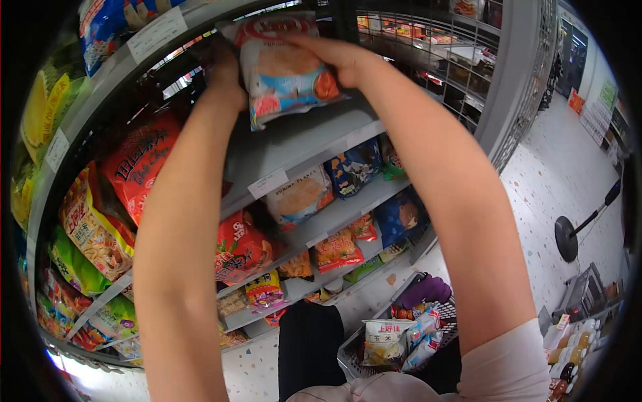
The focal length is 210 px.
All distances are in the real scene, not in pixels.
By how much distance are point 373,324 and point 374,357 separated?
0.430 ft

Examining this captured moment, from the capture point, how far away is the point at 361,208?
468 millimetres

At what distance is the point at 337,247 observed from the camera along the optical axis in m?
0.59

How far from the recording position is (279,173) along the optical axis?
259 millimetres

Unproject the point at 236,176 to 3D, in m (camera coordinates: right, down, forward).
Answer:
(-0.131, -0.036, 0.284)

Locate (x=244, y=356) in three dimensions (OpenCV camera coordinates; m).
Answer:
(-0.405, 0.780, 0.756)

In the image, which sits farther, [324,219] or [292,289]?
[292,289]

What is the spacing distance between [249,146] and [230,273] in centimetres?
21.2

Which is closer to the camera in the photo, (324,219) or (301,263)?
(324,219)

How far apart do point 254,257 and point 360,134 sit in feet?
0.85

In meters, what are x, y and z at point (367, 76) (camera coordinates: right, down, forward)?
(0.051, -0.149, 0.211)

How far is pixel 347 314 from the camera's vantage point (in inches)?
32.74

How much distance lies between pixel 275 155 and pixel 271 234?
226 mm

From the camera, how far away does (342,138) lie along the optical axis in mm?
282

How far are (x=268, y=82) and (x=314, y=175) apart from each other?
212 millimetres

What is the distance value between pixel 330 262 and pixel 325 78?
0.52 metres

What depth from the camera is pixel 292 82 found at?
0.22 meters

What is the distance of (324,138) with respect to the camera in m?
0.29

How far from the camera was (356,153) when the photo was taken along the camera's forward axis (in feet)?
1.38

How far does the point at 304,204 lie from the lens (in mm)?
422
